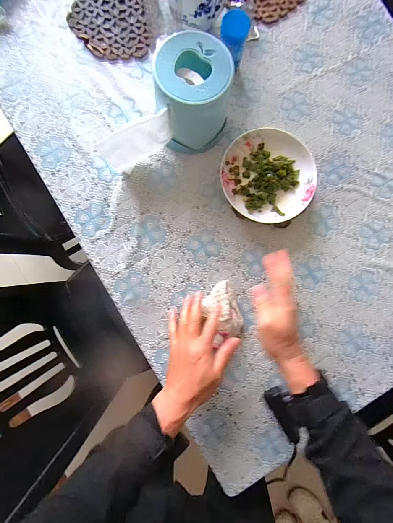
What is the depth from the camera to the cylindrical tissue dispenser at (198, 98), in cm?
43.9
